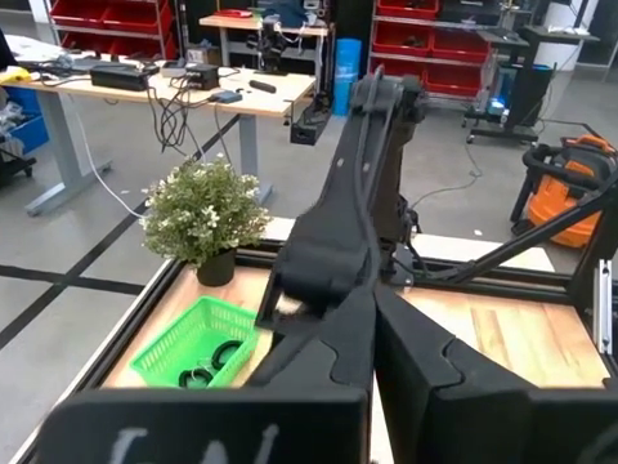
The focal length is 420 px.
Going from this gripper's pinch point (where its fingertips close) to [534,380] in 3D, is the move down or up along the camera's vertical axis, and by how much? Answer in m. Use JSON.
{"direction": "down", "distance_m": 0.200}

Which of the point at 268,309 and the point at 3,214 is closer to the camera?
the point at 268,309

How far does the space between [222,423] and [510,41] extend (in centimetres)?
418.1

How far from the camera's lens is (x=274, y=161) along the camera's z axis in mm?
3282

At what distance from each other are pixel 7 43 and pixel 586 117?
4.739m

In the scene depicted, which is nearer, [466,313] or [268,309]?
[268,309]

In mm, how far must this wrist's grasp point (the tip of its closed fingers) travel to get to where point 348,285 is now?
199

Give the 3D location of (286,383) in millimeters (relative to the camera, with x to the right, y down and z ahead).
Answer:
(-3, 22, 60)

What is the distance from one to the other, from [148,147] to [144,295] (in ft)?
9.966

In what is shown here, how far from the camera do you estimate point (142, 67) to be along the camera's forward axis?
2.179 metres

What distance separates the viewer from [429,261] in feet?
2.644

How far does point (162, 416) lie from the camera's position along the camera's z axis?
0.035 meters

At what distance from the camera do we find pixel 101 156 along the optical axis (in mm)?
3279

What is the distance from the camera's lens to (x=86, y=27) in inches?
183.30

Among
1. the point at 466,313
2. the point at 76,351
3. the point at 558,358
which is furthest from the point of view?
the point at 76,351

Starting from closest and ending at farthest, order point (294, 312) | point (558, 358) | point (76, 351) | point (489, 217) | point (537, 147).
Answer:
1. point (294, 312)
2. point (558, 358)
3. point (76, 351)
4. point (537, 147)
5. point (489, 217)

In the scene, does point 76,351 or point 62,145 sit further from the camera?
point 62,145

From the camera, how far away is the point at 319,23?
411.0 cm

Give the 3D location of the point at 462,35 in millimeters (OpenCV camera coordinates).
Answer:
(1579, -2012, 4170)

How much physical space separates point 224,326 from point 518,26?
4.237 m

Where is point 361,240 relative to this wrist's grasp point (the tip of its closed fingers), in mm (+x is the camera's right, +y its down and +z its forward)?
(24, -13, 215)

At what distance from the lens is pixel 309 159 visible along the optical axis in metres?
3.368

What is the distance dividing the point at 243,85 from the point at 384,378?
2.253 meters

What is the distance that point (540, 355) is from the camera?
632mm

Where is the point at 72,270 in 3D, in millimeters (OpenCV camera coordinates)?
(-1168, 189, 2133)

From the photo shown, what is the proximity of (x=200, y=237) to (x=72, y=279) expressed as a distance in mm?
1741

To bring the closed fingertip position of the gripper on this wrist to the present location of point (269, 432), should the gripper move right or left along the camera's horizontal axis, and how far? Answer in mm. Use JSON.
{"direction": "left", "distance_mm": 20}
